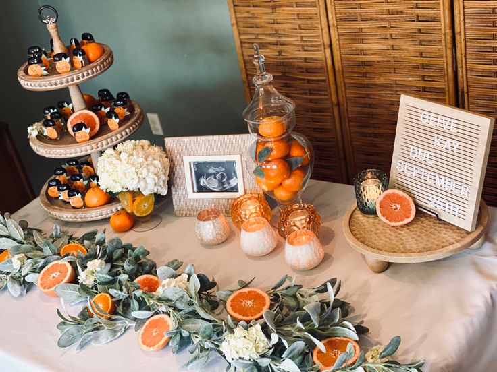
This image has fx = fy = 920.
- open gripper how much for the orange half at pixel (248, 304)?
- 0.1 metres
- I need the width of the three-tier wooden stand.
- 0.3 metres
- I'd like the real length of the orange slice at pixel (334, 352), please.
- 0.1 metres
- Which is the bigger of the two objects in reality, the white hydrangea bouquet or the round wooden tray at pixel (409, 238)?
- the round wooden tray
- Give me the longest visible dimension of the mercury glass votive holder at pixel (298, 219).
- 0.1 metres
